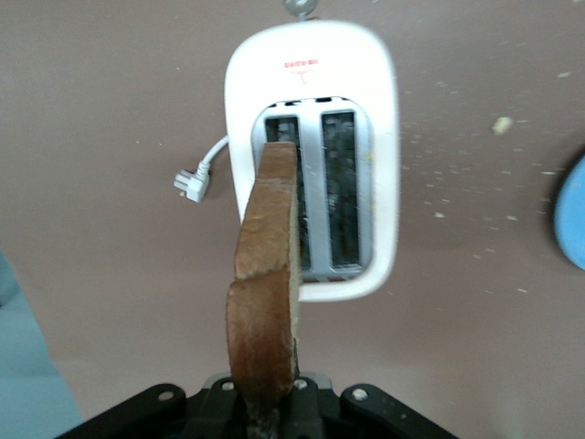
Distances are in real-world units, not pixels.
Tell me the distance between pixel x=346, y=115 and pixel x=430, y=291. No need to be exact.

317 millimetres

In this picture, how far from the camera is pixel x=462, y=77? No need to be exact.

382 millimetres

At what distance from the camera does pixel x=315, y=85 appear? No need to be exact.

246 millimetres

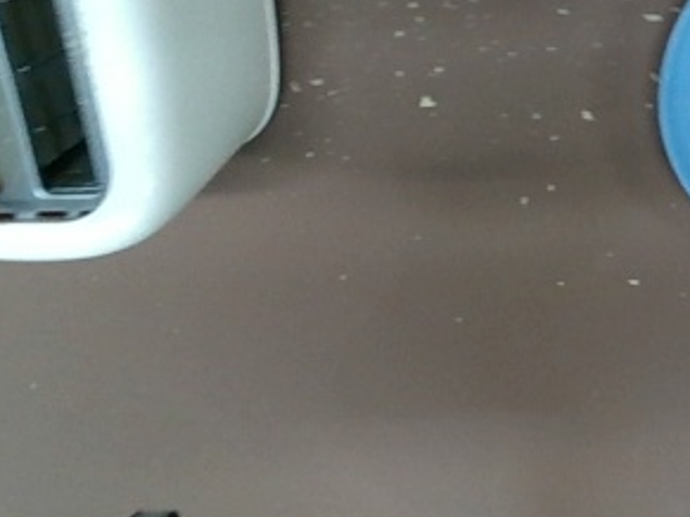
Tell me the distance between pixel x=195, y=364 and pixel x=72, y=304. No need to be exact.

85 millimetres

In this picture, how far from the camera is pixel x=233, y=432? No need to be exact.

647 millimetres

At what distance from the camera does pixel x=72, y=304 appear? No need to be exact.

622 millimetres

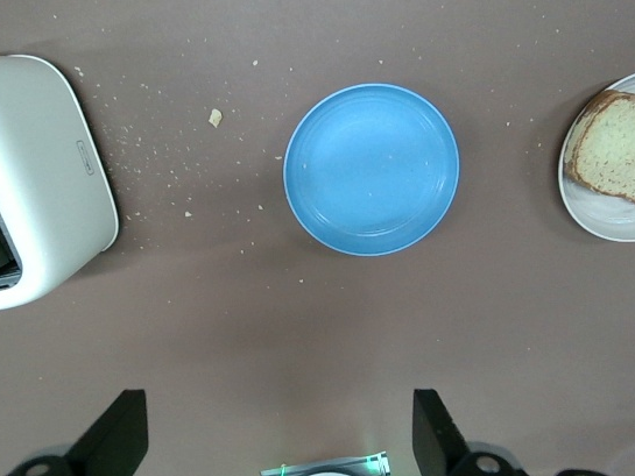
Tell me the distance between pixel x=224, y=236 and pixel x=286, y=70. No need to be exact.

211 millimetres

In this picture, how far from the camera is pixel x=286, y=70? No need to be exact.

489 millimetres

At what distance from the camera does pixel x=550, y=158 appear? No need to be exact.

529 millimetres

